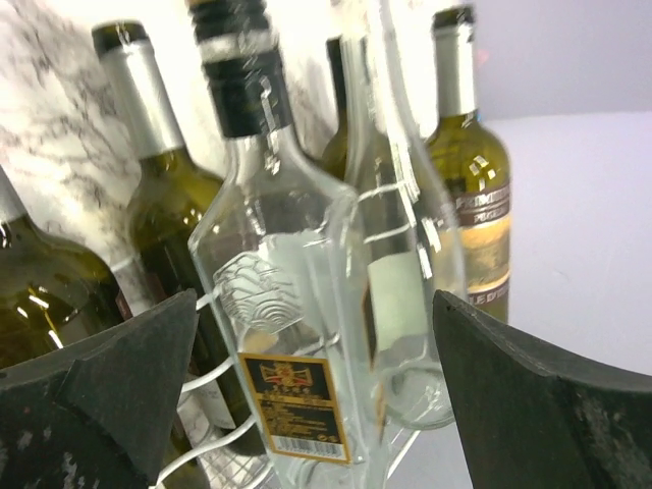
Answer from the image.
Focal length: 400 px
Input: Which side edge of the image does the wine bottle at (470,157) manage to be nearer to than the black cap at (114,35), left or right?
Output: right
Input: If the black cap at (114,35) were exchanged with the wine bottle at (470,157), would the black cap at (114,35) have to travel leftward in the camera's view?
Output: no
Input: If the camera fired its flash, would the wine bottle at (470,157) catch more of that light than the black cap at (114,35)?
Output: no
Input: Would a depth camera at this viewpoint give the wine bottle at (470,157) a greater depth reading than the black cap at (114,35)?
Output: yes
